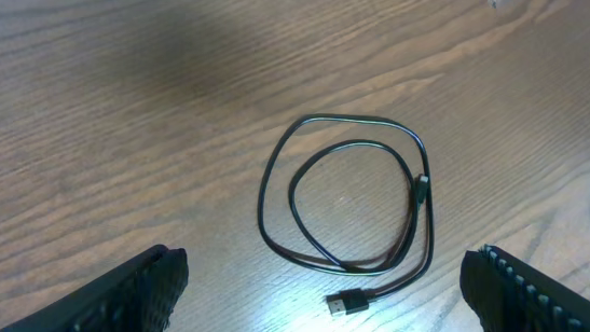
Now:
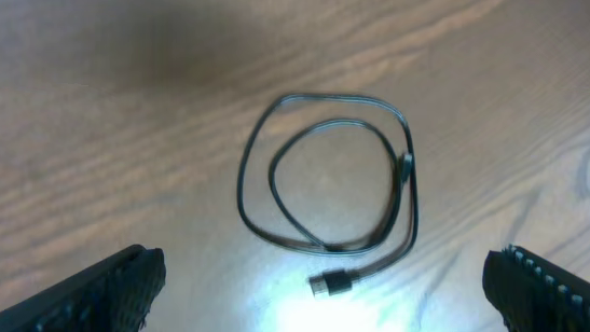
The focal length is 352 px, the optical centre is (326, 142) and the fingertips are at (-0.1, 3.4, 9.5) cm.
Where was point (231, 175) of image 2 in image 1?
[252, 192]
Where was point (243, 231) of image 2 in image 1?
[262, 248]
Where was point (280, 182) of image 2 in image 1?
[300, 201]
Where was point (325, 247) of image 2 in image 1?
[342, 266]
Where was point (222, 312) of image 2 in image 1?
[241, 328]
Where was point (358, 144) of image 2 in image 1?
[376, 165]
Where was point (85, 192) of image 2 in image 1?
[112, 206]
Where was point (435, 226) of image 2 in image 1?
[450, 248]
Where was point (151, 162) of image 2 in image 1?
[176, 178]
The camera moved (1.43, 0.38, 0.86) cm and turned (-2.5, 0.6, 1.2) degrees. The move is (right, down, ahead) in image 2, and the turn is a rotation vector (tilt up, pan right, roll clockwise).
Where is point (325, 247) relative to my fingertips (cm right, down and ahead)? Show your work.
Match in image 1: (342, 266)
Lens distortion: small
Corrected for the turn = (342, 266) rotated by (2.5, -0.6, -1.2) degrees = (341, 249)
Shift in x = 341 - 325 = 16 px
Pixels from centre = 341 - 326 = 15 px
Depth = (focal length * move right - pixels from centre * move ahead) / shift = (352 * 1.43 - 15 * 0.86) / 16 = (503.36 - 12.9) / 16 = 490.46 / 16 = 30.7 cm
Right of the camera = (x - centre x) * depth / focal length = (325 - 326) * 30.7 / 352 = -0.1 cm
Down from the camera = (y - centre y) * depth / focal length = (247 - 142) * 30.7 / 352 = 9.2 cm
Offset = (right, down, depth) - fingertips = (-0.1, 9.2, 30.7) - (-0.1, 3.4, 9.5) = (0.0, 5.8, 21.2) cm
Between the fingers? no
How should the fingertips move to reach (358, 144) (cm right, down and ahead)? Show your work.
Match in image 1: (376, 165)
Lens distortion: small
Corrected for the turn = (376, 165) rotated by (2.5, -0.6, -1.2) degrees = (372, 149)
Shift in x = 372 - 358 = 14 px
Pixels from centre = 372 - 326 = 46 px
Depth = (focal length * move right - pixels from centre * move ahead) / shift = (352 * 1.43 - 46 * 0.86) / 14 = (503.36 - 39.56) / 14 = 463.8 / 14 = 33.1 cm
Right of the camera = (x - centre x) * depth / focal length = (358 - 326) * 33.1 / 352 = 3.0 cm
Down from the camera = (y - centre y) * depth / focal length = (144 - 142) * 33.1 / 352 = 0.2 cm
Offset = (right, down, depth) - fingertips = (3.0, 0.2, 33.1) - (-0.1, 3.4, 9.5) = (3.1, -3.2, 23.6) cm
Between the fingers? no
